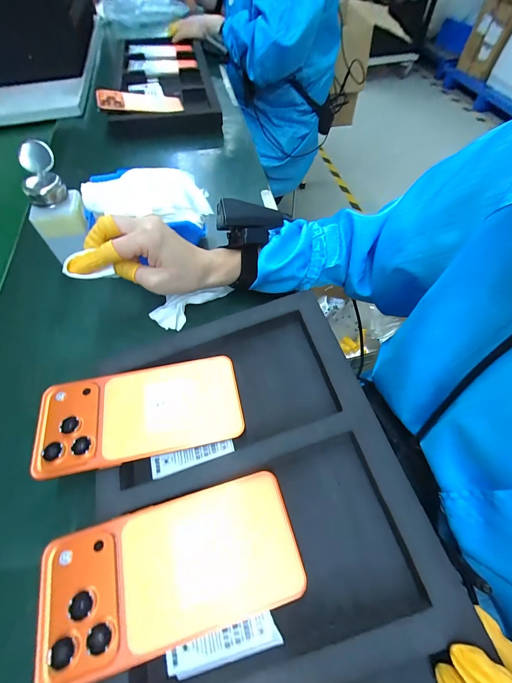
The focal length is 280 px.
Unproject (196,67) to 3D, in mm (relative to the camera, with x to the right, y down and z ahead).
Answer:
(-136, -632, 656)

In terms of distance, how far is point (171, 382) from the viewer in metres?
0.25

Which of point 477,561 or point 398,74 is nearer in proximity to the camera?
point 477,561

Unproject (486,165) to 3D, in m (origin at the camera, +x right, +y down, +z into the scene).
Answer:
(0.163, -0.124, 0.201)

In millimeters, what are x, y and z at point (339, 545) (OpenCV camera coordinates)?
(57, 139, 194)

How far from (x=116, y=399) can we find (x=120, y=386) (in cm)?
1.2

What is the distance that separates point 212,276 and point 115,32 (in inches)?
41.22

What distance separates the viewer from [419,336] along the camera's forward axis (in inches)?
9.44

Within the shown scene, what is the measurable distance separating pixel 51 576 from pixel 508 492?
294 millimetres

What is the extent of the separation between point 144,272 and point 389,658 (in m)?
0.33

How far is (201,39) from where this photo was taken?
2.228 feet

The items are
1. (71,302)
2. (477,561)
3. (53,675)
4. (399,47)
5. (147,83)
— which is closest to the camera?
(53,675)

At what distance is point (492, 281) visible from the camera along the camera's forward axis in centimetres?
19.2

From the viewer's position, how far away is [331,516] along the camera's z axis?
0.661 feet

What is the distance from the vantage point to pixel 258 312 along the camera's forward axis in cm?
27.2

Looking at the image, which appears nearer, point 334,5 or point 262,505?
point 262,505

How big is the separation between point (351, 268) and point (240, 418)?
20.7 centimetres

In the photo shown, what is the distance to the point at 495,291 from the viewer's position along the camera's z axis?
0.19 m

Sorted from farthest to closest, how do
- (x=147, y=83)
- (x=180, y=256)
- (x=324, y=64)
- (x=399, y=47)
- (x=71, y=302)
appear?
(x=399, y=47), (x=324, y=64), (x=147, y=83), (x=71, y=302), (x=180, y=256)

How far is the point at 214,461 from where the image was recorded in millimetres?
220

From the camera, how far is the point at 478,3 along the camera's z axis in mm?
1628

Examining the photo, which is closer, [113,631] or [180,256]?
[113,631]

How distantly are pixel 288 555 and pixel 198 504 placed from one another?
70 millimetres
